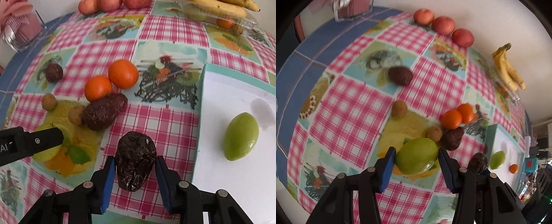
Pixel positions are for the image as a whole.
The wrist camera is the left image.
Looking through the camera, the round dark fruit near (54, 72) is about 184 millimetres away.
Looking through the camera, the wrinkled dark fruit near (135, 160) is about 100 millimetres away.
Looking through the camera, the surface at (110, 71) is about 155 millimetres away.
